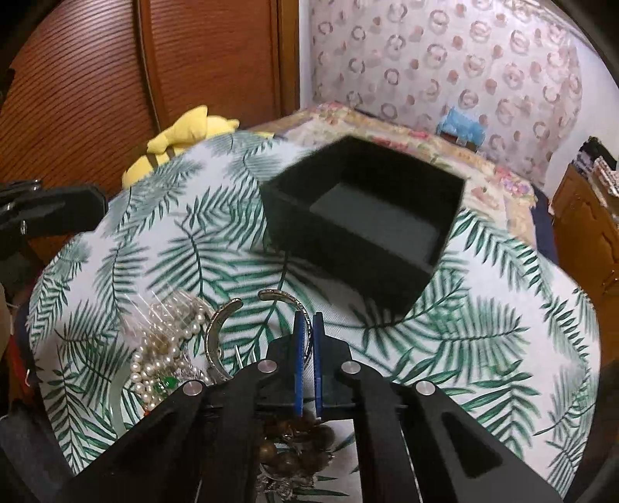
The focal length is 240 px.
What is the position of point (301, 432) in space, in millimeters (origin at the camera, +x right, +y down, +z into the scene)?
(-4, 94, 107)

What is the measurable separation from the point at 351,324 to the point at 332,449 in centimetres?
8.5

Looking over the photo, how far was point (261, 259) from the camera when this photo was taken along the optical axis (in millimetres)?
195

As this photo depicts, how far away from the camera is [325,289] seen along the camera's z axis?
0.573 ft

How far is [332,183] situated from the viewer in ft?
0.789

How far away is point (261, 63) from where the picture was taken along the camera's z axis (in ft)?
2.904

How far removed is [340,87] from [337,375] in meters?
2.295

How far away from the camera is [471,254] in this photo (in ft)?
0.629

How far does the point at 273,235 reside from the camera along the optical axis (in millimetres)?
194

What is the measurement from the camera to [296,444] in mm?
105

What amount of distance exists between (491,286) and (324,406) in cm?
19.1

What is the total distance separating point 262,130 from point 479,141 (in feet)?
5.154

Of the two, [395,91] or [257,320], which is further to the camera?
[395,91]

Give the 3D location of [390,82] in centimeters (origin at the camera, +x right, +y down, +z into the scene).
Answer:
(66.5, -144.5, 145.2)

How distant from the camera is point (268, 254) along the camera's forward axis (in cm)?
19.7

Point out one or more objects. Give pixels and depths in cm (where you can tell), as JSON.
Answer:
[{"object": "yellow plush toy", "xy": [182, 139], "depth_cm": 54.9}, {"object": "silver cuff bracelet", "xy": [216, 340]}]

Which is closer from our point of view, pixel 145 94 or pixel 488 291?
pixel 488 291

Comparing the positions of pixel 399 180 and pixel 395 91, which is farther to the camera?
pixel 395 91
